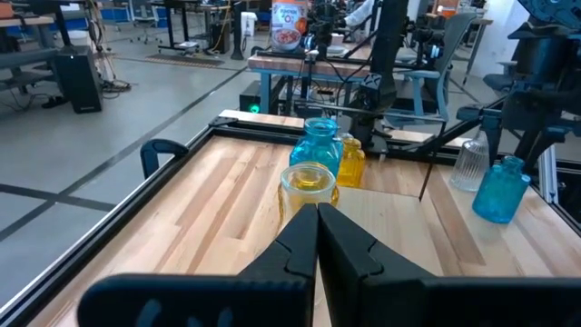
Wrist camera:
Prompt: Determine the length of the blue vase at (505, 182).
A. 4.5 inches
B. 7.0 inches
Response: A

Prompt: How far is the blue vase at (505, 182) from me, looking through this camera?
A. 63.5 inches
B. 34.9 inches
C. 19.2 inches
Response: C

